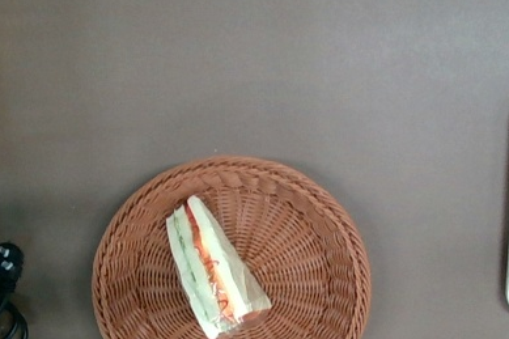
Q1. If you measured straight from the sandwich at pixel column 228, row 299 to the round reddish-brown woven wicker basket at pixel column 297, row 240 with a ruler, what would you get, in metres?
A1. 0.130 m.

Q2. Would you say the sandwich is wider than 0.026 m? True or false?
A2. True.

Q3. camera to the sandwich distance pls
(Unit: metres)
A3. 0.467 m.

Q4. What depth would a depth sensor at the camera report for the round reddish-brown woven wicker basket, in metres?
A4. 0.565 m.

